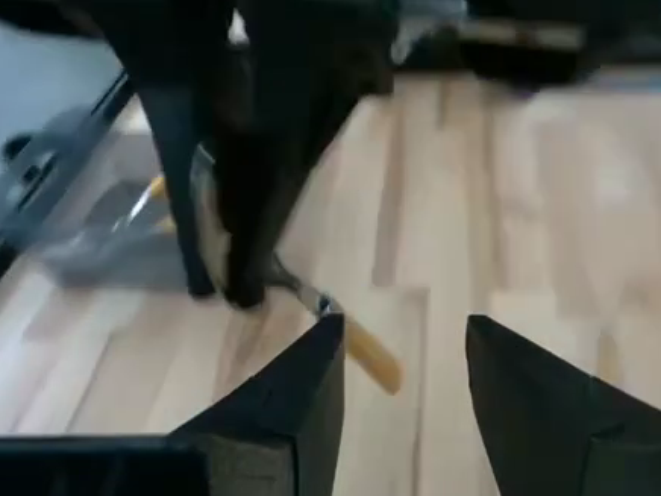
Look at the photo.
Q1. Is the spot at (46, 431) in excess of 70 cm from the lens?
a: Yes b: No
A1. b

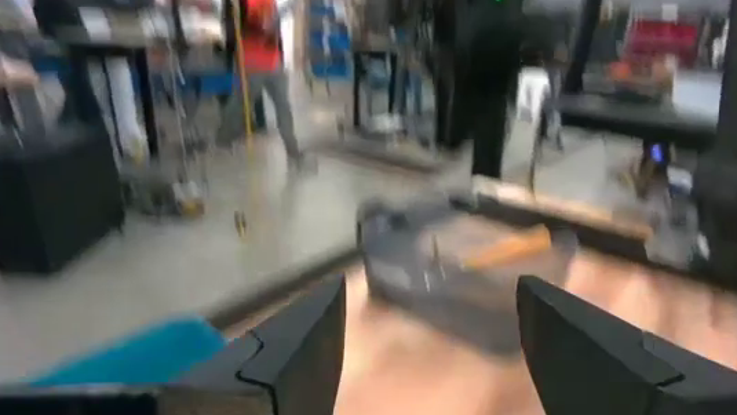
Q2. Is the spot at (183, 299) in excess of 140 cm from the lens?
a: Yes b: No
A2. a

